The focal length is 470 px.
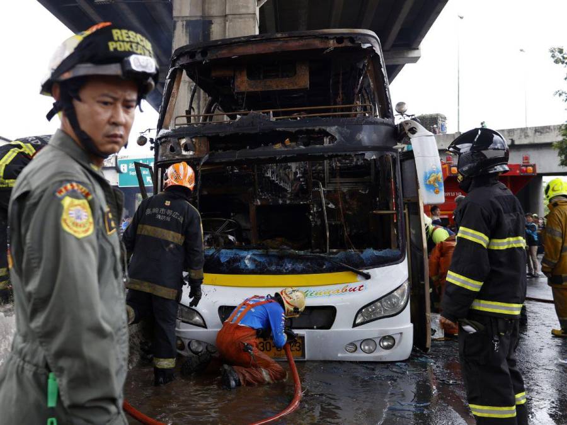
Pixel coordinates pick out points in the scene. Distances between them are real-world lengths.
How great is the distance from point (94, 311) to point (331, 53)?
4365 mm

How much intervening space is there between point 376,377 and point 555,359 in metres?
2.13

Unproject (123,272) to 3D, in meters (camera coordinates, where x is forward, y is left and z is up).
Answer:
(1.52, 0.52, -0.20)

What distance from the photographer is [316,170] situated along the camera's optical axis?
16.7ft

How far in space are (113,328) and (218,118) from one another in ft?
21.3

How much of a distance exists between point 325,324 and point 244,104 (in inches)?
122

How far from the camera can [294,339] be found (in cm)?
395

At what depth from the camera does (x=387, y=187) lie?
14.8 feet

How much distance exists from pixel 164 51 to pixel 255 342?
14735 millimetres

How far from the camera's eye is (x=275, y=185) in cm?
496

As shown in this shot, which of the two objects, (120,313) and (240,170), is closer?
(120,313)

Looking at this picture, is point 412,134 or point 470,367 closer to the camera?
point 470,367

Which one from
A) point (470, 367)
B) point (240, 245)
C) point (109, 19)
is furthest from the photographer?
point (109, 19)

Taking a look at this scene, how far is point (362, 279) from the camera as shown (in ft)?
13.2

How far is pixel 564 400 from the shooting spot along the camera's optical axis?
141 inches

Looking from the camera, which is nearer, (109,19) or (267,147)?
(267,147)

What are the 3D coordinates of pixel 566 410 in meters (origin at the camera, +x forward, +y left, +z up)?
(3.39, -2.06, -1.44)

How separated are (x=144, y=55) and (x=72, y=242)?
1.89 ft

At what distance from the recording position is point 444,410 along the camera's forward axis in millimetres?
3316

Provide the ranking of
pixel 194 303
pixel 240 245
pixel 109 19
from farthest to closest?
pixel 109 19, pixel 240 245, pixel 194 303

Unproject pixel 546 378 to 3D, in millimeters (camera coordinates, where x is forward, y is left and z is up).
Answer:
(4113, -2323, -1469)

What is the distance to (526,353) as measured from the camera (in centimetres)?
491

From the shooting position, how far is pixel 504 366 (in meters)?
2.61
